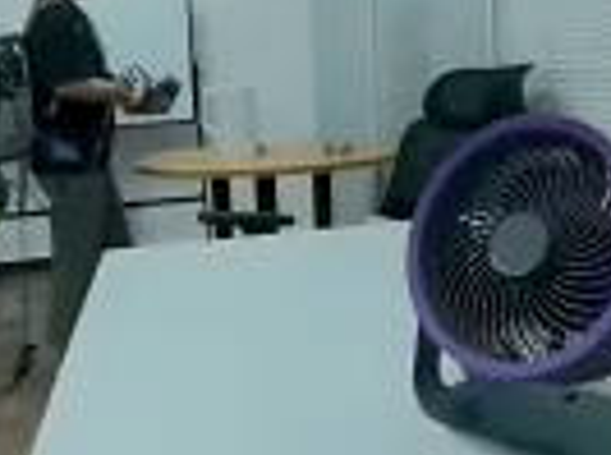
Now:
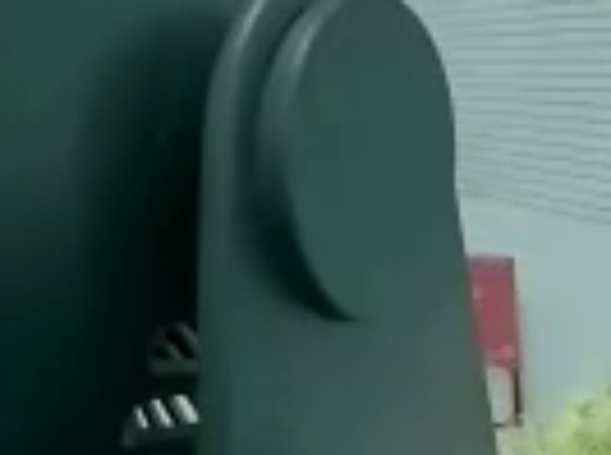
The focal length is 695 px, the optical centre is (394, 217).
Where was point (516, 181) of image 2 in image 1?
out of view
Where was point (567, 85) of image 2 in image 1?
out of view
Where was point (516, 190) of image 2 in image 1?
out of view
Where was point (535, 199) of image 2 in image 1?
out of view
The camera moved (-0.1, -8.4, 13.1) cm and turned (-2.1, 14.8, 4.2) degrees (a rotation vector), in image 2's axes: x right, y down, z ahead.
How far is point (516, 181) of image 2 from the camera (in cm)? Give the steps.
Match in image 1: out of view, so can't triangulate
Estimated depth ≈ 120.2 cm
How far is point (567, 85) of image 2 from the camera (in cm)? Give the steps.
Match in image 1: out of view, so can't triangulate
Estimated depth ≈ 107.2 cm
